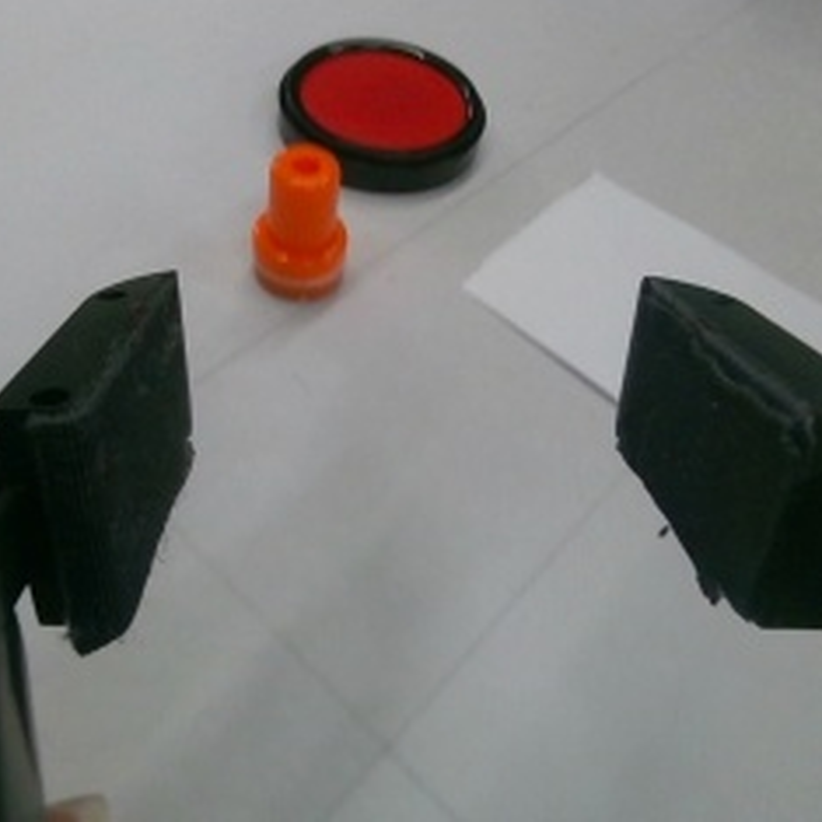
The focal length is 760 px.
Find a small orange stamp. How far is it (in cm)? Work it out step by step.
Position in the image: (299, 225)
Opposite edges: (300, 145), (300, 299)
Size in pixels = 299 - 145 = 154 px
True size: about 3.9 cm
Distance = focal length * true size / size in pixels = 760 * 3.9 / 154 = 19.2 cm
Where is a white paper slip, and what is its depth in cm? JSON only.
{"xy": [599, 260], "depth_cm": 23.1}
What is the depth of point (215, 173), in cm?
23.4
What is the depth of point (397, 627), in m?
0.158
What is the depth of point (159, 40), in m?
0.272
